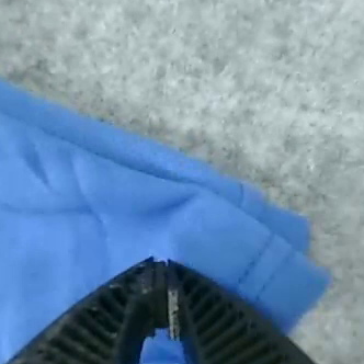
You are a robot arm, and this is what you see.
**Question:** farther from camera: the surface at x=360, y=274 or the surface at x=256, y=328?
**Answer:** The surface at x=360, y=274.

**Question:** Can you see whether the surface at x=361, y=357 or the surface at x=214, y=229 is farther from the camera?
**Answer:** The surface at x=361, y=357.

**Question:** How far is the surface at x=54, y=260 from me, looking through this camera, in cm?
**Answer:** Approx. 13.1 cm.

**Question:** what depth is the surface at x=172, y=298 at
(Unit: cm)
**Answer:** Approx. 11.6 cm.

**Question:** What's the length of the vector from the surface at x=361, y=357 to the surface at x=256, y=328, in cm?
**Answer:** Approx. 7.2 cm.

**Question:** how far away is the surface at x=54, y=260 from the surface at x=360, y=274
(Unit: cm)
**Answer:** Approx. 8.8 cm.

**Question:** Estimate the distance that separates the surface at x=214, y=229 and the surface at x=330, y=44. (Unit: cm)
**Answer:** Approx. 5.6 cm.

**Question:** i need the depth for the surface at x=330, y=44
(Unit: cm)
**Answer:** Approx. 12.8 cm.

